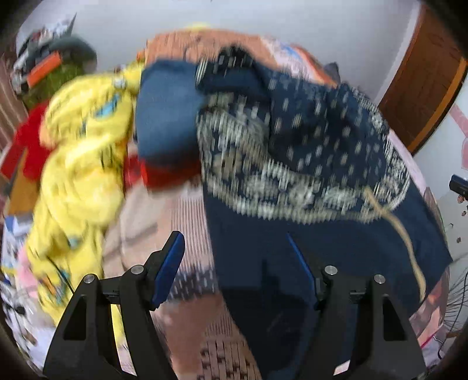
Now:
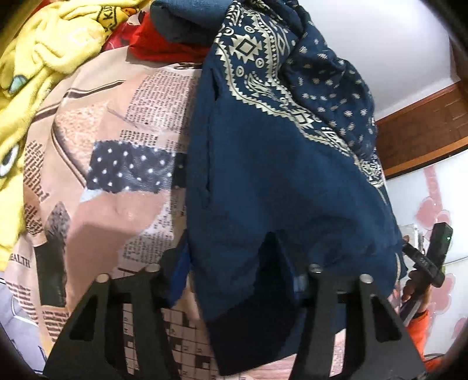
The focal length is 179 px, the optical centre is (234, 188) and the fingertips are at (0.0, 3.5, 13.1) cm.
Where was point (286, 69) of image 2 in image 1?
[272, 150]
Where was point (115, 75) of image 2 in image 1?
[148, 216]
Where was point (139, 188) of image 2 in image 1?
[202, 296]
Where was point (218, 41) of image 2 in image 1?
[205, 171]
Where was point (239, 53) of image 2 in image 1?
[226, 172]
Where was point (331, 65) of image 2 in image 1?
[306, 125]
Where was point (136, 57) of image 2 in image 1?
[154, 187]
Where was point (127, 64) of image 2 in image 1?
[151, 200]
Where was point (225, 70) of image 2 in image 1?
[221, 195]
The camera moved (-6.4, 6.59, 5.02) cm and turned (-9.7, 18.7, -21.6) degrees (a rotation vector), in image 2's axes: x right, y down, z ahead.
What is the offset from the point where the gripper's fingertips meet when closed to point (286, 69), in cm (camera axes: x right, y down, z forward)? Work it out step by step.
Same point in image 1: (272, 150)
Lens distortion: too large to triangulate
Depth by eye ≈ 17.6 cm
Right of the camera ≈ 6.3 cm
Down from the camera ≈ -14.6 cm
Offset = (right, down, depth) - fingertips = (6.3, -14.6, 17.6) - (0.0, 3.5, 13.1) = (6.3, -18.1, 4.5) cm
Between the fingers? no
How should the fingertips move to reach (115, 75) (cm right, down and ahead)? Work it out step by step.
Same point in image 1: (148, 216)
Lens distortion: too large to triangulate
Depth by eye ≈ 13.4 cm
Right of the camera ≈ -13.0 cm
Down from the camera ≈ -12.5 cm
Offset = (right, down, depth) - fingertips = (-13.0, -12.5, 13.4) - (0.0, 3.5, 13.1) = (-13.0, -16.0, 0.3) cm
Between the fingers? no
